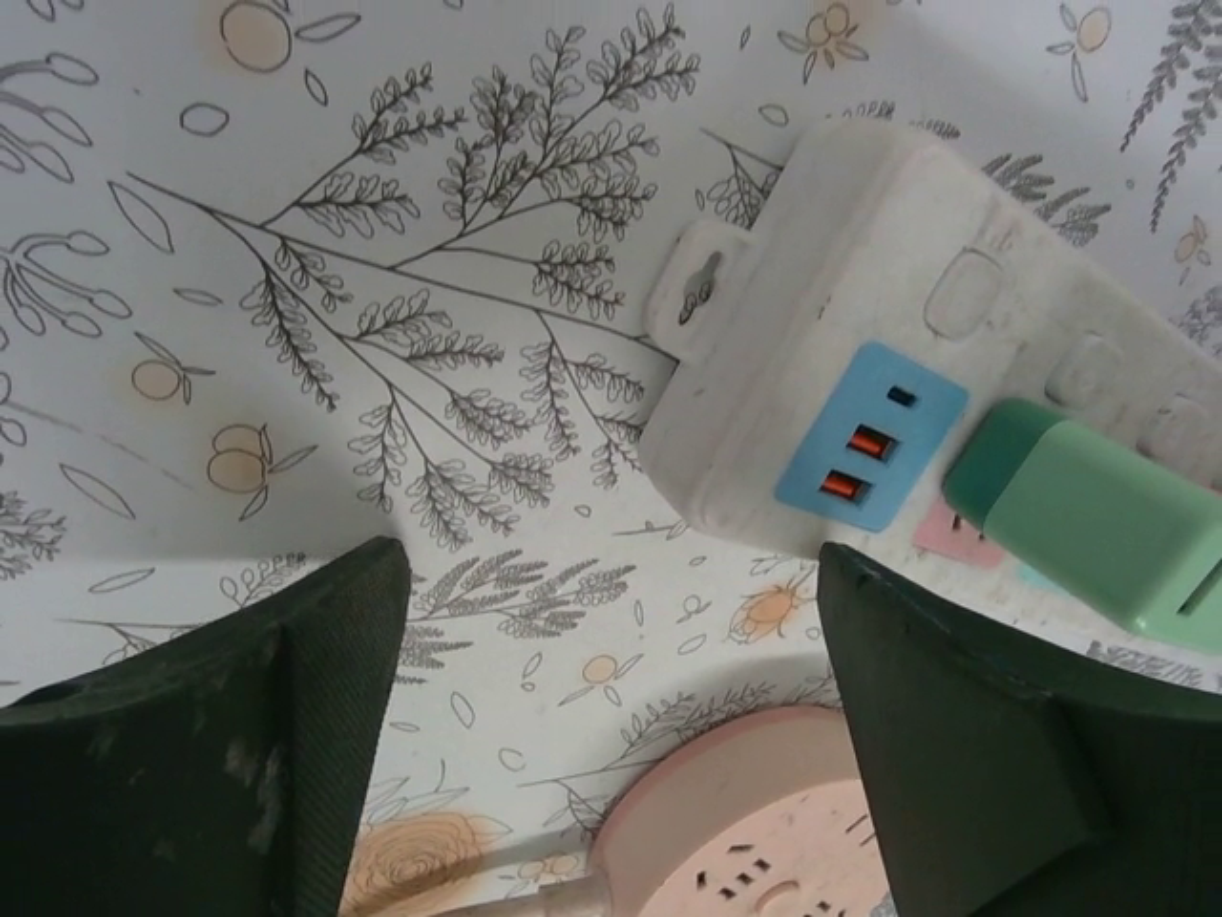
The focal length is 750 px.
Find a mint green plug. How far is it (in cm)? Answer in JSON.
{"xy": [1110, 524], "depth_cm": 12.5}
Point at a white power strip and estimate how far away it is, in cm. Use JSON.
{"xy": [884, 253], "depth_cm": 12.3}
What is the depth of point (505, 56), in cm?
11.7
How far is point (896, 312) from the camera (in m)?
0.130
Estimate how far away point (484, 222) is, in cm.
12.8
